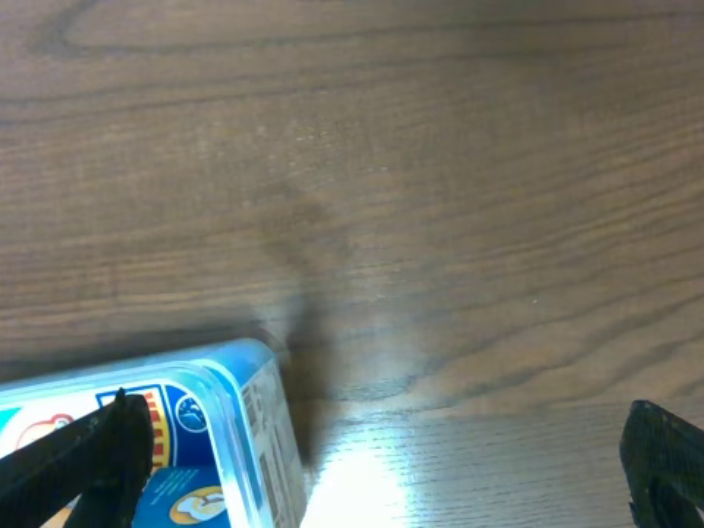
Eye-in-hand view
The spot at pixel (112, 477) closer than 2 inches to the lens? No
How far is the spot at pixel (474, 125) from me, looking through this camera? Approximately 9.9 inches
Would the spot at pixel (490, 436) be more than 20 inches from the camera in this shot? No
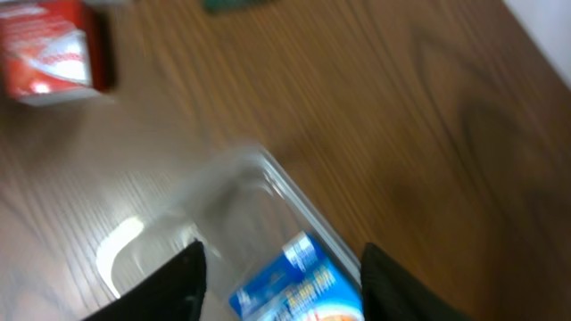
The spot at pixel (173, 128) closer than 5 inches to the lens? No
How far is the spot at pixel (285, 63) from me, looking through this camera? Approximately 11.8 inches
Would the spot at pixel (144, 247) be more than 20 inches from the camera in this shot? No
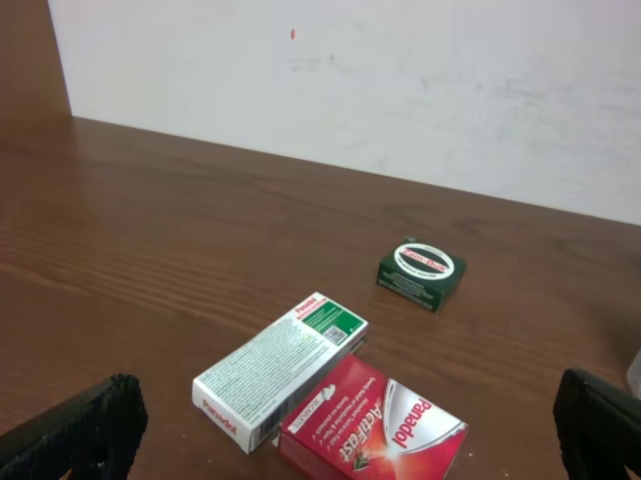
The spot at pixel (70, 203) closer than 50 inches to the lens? Yes
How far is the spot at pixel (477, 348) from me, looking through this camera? Approximately 13.5 inches
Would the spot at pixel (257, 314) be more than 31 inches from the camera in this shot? No
